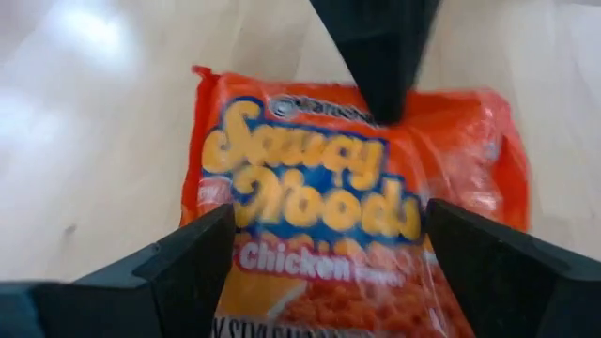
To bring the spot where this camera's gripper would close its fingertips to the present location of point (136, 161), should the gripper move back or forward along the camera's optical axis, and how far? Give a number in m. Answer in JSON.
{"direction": "forward", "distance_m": 0.053}

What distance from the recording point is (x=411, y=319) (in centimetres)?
9.8

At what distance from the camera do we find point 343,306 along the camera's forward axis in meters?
0.098

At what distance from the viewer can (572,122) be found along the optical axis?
0.602 ft

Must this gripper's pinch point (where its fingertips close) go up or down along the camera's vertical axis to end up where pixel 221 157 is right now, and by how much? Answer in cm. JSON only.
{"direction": "up", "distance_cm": 2.3}

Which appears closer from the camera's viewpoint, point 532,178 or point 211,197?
point 211,197

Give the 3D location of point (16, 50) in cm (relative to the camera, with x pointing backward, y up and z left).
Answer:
(-19.8, 7.8, 18.4)

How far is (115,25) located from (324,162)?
195 millimetres

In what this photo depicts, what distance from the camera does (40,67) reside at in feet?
0.630

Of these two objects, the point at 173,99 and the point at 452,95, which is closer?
the point at 452,95

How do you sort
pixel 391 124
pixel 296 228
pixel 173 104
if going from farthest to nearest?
pixel 173 104
pixel 391 124
pixel 296 228

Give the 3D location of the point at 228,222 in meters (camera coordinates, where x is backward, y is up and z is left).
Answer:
(-0.098, -0.017, 0.023)

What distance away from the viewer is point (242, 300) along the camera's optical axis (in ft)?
0.328

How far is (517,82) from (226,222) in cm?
20.7

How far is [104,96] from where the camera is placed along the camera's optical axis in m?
0.182

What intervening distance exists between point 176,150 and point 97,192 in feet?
0.142

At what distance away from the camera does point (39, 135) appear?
16.8 centimetres

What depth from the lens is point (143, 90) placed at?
18.5 cm

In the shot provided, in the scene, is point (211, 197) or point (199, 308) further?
point (211, 197)

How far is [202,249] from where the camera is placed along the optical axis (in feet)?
0.261

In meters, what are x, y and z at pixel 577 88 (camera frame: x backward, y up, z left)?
(-0.196, 0.052, -0.179)

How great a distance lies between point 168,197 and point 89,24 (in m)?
0.152

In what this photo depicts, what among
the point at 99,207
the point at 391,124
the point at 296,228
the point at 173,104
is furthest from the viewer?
the point at 173,104

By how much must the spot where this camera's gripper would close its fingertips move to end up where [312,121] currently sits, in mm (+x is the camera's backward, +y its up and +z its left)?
(-15, 38, 5)

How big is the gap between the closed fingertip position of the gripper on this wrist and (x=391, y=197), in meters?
0.024

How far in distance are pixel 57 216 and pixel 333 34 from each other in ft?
0.502

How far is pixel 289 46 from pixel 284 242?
0.149m
